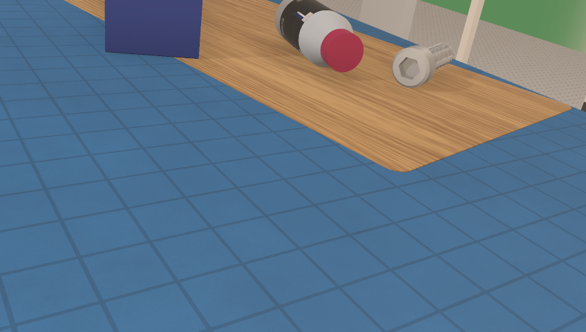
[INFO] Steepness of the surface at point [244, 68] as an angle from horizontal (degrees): 0
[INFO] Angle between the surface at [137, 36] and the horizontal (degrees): 90
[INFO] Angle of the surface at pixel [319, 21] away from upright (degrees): 48
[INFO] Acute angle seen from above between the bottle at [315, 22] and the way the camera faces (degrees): 23
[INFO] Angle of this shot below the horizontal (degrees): 26
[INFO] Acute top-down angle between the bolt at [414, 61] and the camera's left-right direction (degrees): 57
